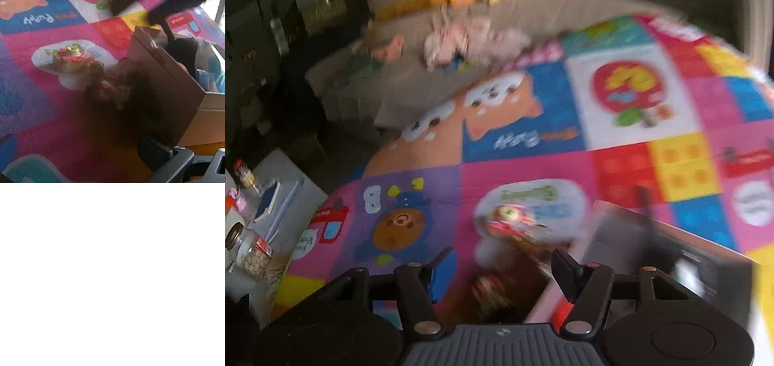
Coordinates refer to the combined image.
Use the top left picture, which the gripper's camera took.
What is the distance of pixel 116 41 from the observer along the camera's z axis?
42.1 centimetres

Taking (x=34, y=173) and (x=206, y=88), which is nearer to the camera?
(x=34, y=173)

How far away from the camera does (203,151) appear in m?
0.208

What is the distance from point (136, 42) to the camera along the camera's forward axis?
1.015ft

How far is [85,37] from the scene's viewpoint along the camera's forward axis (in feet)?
1.290

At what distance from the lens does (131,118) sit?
0.752 ft

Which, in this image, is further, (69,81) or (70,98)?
(69,81)

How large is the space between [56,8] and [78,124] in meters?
0.304

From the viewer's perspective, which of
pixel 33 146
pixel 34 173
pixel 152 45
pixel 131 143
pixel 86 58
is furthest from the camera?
pixel 86 58

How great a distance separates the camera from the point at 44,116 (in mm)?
199

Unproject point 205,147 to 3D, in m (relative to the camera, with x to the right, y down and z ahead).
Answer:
(0.109, 0.064, 0.214)

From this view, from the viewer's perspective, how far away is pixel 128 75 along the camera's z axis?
30.8 centimetres

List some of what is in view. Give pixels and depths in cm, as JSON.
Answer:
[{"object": "patchwork mat", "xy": [26, 97], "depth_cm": 21.7}]

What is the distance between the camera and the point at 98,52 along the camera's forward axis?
0.365 m

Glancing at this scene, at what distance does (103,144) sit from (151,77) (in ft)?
0.394

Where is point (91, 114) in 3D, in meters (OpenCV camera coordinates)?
(-0.022, 0.025, 0.222)

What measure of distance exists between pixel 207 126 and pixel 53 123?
15.6 cm

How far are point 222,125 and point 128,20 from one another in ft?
1.182
